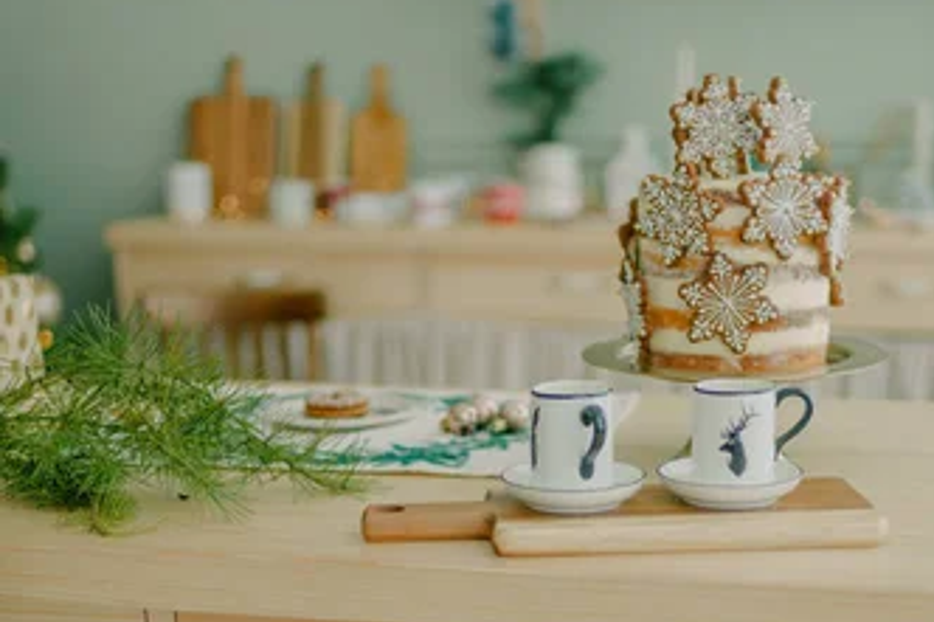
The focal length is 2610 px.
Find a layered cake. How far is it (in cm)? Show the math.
Pixel: (735, 240)
Endpoints: (718, 375), (775, 80)
Span in the image = √((775 - 718)² + (375 - 80)²) = 300 px
Real span ≈ 25.7 cm
Distance from the camera = focal length · real span / span in the image = 2610 · 25.7 / 300 = 223.6 cm
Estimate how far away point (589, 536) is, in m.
2.083
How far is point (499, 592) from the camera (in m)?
2.066
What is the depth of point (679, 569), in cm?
205.0
